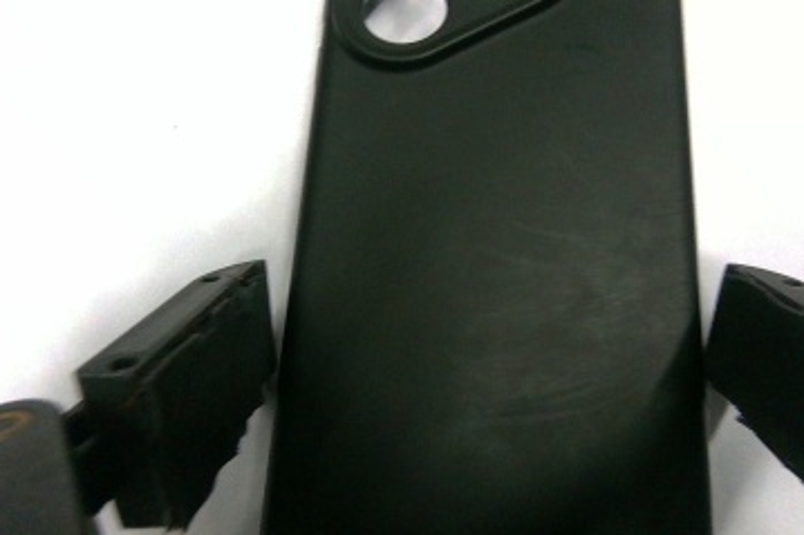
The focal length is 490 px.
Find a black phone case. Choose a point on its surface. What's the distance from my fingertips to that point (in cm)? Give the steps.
Where the fingertips would meet: pixel (487, 301), depth ≈ 11.4 cm
Black phone case: pixel (489, 413), depth ≈ 8.9 cm
Ahead = object depth - fingertip depth = 8.9 - 11.4 = -2.5 cm
Right of the fingertips ≈ -0.2 cm
Down from the fingertips ≈ 1.9 cm
Distance = sqrt(ahead^2 + right^2 + down^2) = sqrt((-2.5)^2 + (-0.2)^2 + 1.9^2) = 3.1 cm
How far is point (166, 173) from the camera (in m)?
0.10
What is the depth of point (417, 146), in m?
0.10
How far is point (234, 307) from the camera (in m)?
0.07
